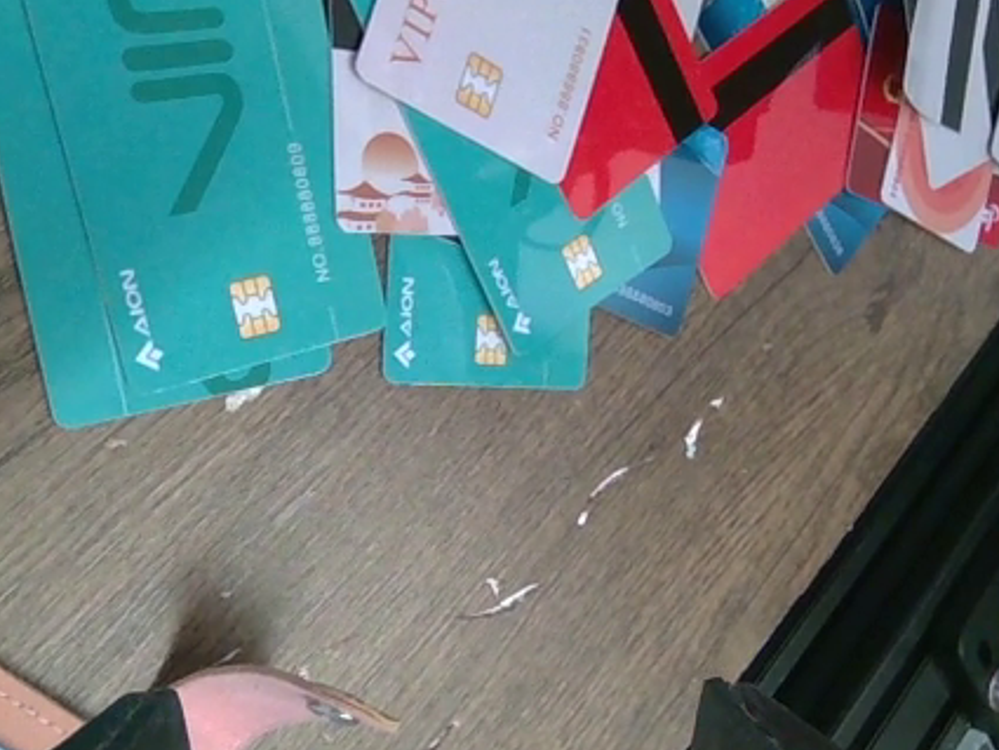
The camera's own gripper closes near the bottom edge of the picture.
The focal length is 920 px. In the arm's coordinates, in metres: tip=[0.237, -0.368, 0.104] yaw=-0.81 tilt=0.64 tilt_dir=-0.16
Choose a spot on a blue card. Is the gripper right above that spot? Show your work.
Blue card: pixel (654, 299)
Spot straight below the gripper: (193, 562)
Offset right in the picture ≈ 0.115 m
Offset up in the picture ≈ 0.052 m
Picture right, in the arm's axes = (cos(yaw), sin(yaw)) = (cos(-0.81), sin(-0.81)) = (0.689, -0.724)
Picture up, in the arm's axes = (-sin(yaw), cos(yaw)) = (0.724, 0.689)
Move = offset right × picture right + offset up × picture up = 0.115 × (0.689, -0.724) + 0.052 × (0.724, 0.689) = (0.117, -0.047) m
Target = tip + move = (0.237, -0.368) + (0.117, -0.047) = (0.354, -0.415) m
Distance to move = √(0.117² + (-0.047)²) = 0.126 m
Lined up (within 0.02 m)? 0.126 ≥ 0.02, so no
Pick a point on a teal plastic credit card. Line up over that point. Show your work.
Teal plastic credit card: pixel (175, 5)
Spot straight below the gripper: (193, 562)
Offset right in the picture ≈ -0.003 m
Offset up in the picture ≈ 0.102 m
Picture right, in the arm's axes = (cos(yaw), sin(yaw)) = (cos(-0.81), sin(-0.81)) = (0.689, -0.724)
Picture up, in the arm's axes = (-sin(yaw), cos(yaw)) = (0.724, 0.689)
Move = offset right × picture right + offset up × picture up = -0.003 × (0.689, -0.724) + 0.102 × (0.724, 0.689) = (0.072, 0.072) m
Target = tip + move = (0.237, -0.368) + (0.072, 0.072) = (0.309, -0.296) m
Distance to move = √(0.072² + 0.072²) = 0.102 m
Lined up before moving (within 0.02 m)? 0.102 ≥ 0.02, so no
